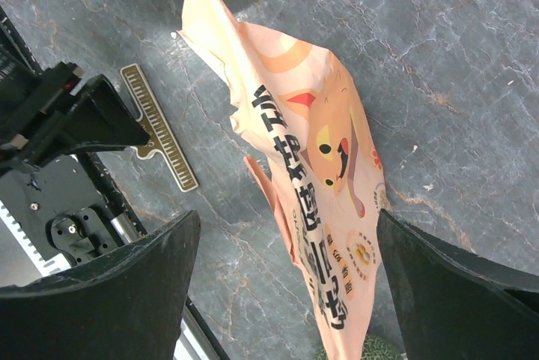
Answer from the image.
| the bag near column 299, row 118 depth (from camera) (inches) | 8.3 |
| left/right shift for the bag (inches) | right by 0.3 |
